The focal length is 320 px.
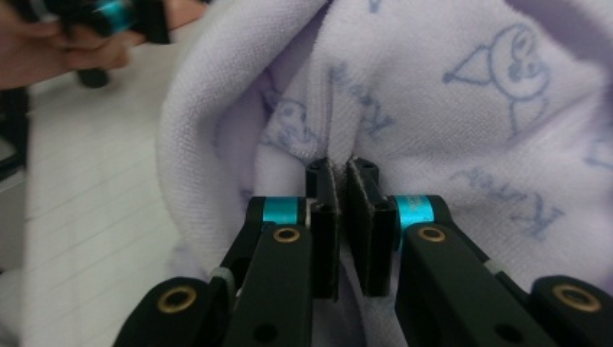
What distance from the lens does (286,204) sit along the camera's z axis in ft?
0.281

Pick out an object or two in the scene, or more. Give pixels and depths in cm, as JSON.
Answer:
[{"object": "lilac towel", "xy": [434, 93], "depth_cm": 9.9}]

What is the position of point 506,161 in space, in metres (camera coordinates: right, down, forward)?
(0.066, -0.004, 0.102)

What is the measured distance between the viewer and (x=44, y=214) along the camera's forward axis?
198 millimetres

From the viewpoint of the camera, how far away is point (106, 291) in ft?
0.518

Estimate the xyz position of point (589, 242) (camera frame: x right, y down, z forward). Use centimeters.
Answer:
(9.2, 2.2, 10.1)

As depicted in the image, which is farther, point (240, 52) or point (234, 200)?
point (234, 200)

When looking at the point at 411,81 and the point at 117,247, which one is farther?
the point at 117,247

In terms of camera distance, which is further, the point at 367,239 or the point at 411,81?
the point at 411,81

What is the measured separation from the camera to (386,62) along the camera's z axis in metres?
0.104

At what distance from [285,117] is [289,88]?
0.42 inches

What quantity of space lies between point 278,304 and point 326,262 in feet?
0.102

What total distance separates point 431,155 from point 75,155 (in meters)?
0.244

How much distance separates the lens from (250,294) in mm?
54

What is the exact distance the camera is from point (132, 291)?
15.5cm

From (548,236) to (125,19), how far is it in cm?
21.6

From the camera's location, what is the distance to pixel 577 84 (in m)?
0.103

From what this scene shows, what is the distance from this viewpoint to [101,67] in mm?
250
